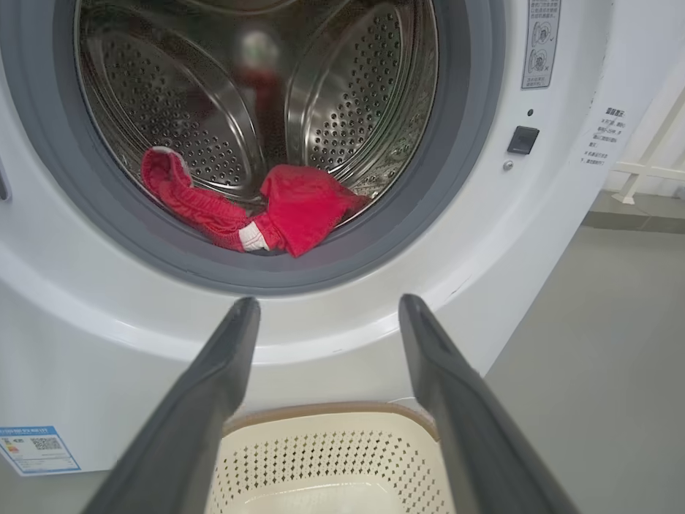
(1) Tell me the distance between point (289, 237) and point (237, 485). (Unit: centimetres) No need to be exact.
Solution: They're about 33 cm apart.
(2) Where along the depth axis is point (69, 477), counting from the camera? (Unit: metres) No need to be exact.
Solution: It's about 0.42 m away.
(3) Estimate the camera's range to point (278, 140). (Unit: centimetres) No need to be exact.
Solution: Point (278, 140) sits about 60 cm away.
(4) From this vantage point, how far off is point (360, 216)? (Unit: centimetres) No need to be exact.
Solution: Close to 37 cm.
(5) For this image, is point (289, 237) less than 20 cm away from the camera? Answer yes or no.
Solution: No.
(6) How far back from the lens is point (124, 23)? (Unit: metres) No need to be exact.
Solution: Maybe 0.48 m.
